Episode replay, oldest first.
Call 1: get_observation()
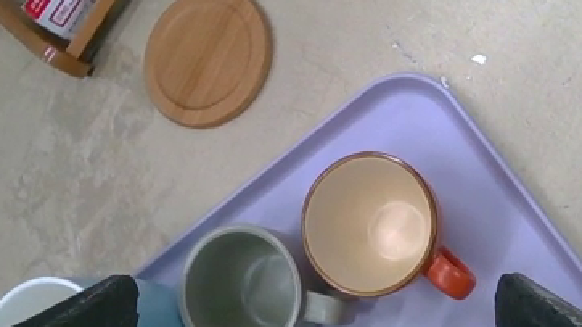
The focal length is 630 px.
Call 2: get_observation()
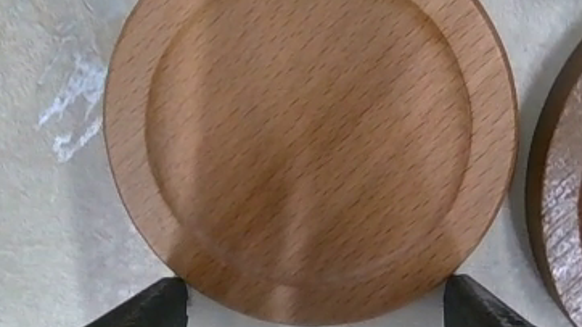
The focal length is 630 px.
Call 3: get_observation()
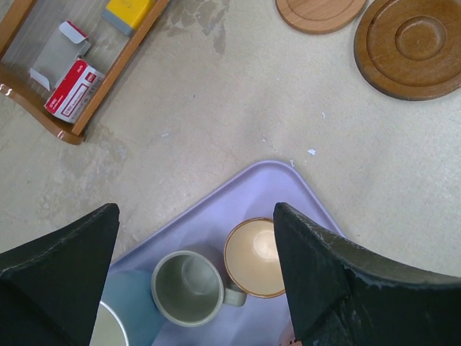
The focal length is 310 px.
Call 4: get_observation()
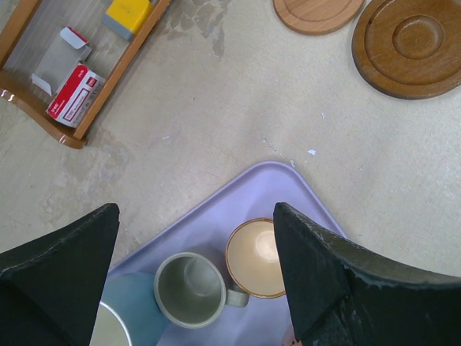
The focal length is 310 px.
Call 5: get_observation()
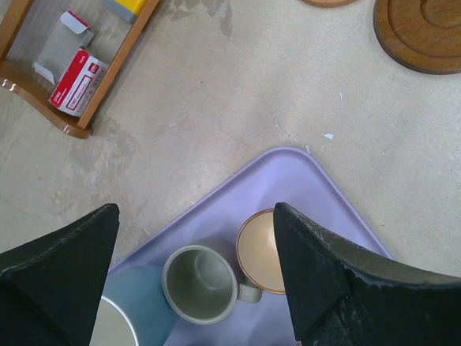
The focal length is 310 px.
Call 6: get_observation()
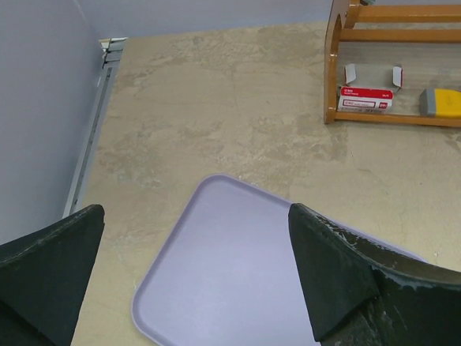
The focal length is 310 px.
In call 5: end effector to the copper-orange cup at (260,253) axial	26 mm
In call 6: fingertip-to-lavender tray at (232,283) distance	258 mm
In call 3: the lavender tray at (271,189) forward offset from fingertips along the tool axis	101 mm
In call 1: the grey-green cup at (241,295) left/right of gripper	Left
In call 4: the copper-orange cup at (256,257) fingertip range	161 mm
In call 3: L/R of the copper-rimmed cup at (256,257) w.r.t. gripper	Right
